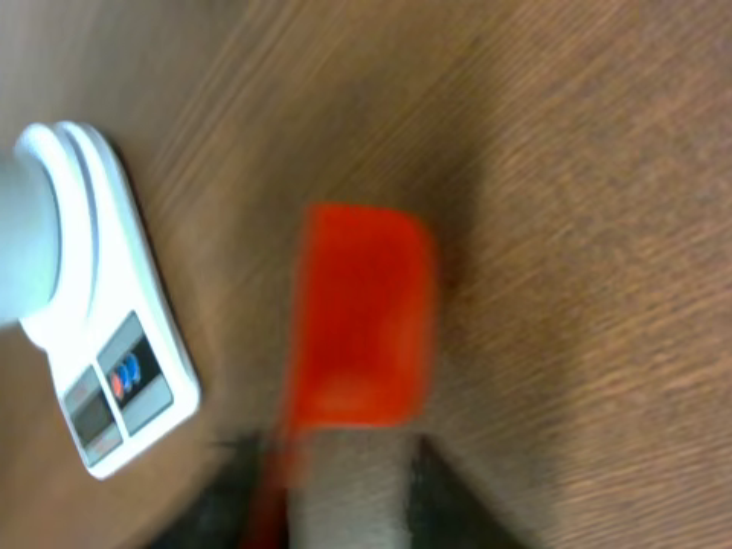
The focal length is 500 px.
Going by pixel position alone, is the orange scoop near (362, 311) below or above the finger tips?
In the shot, the orange scoop near (362, 311) is above the finger tips.
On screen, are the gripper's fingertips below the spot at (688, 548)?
No.
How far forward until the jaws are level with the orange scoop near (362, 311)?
Estimated 3.0 cm.
